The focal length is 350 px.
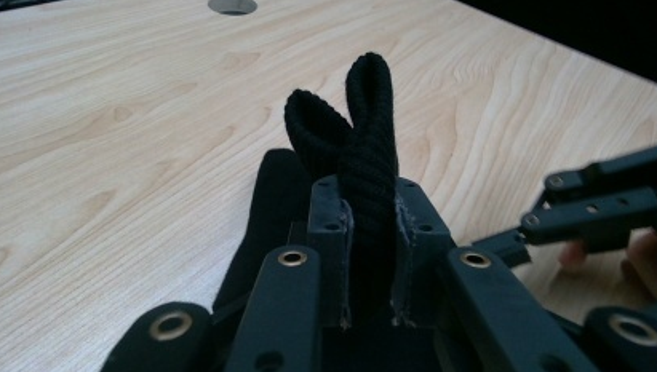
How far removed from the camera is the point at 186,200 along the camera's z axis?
0.194 metres

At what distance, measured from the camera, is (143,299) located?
6.17 inches

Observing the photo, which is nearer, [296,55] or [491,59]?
[296,55]

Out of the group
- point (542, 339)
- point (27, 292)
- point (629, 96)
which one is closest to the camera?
point (542, 339)

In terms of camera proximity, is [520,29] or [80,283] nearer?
[80,283]

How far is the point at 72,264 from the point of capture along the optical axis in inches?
6.41

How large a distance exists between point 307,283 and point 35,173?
8.13 inches

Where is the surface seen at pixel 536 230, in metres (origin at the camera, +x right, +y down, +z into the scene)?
(0.091, 0.020, 0.152)

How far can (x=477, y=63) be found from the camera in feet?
1.135

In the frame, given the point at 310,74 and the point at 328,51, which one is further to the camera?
the point at 328,51

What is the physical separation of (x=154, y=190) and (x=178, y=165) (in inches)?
0.88

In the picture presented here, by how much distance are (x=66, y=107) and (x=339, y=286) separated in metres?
0.243

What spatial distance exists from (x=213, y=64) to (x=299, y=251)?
0.255m

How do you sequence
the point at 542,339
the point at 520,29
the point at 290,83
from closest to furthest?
1. the point at 542,339
2. the point at 290,83
3. the point at 520,29

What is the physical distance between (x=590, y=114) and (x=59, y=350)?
1.338ft

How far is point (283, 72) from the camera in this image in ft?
0.953

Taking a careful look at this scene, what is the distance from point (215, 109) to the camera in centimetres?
24.9

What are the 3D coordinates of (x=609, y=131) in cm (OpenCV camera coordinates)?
(24.2, -4.7, 29.5)

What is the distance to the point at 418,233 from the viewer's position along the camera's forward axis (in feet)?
0.257

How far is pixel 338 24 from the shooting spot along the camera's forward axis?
1.187 feet

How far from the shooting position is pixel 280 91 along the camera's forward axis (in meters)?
0.272

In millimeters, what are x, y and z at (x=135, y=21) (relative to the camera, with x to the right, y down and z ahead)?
(-176, -149, 312)
